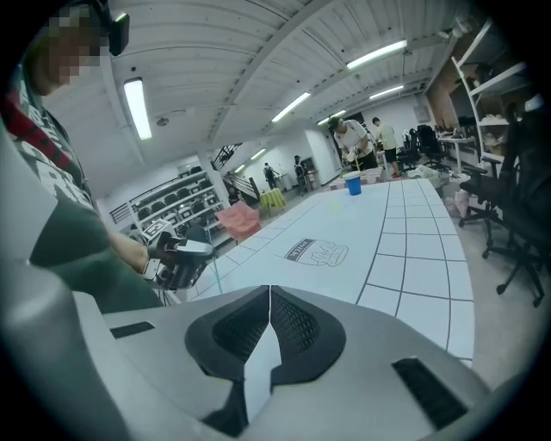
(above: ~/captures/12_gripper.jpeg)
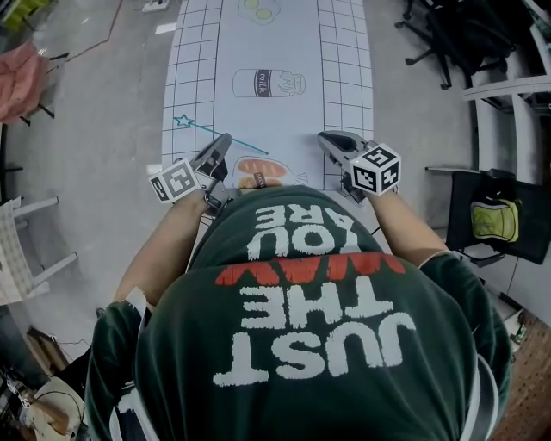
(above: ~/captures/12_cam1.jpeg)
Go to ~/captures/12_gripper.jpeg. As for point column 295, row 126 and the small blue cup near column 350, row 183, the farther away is point column 295, row 126.
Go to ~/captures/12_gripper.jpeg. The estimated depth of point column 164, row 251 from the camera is 0.23 metres.
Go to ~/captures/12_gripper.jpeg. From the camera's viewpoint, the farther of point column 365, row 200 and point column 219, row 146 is point column 219, row 146.
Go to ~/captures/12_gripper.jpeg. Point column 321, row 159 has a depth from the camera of 4.81 metres.
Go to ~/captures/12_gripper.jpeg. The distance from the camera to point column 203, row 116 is 2.20 metres.
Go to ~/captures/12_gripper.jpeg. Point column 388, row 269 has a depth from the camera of 0.16 metres.
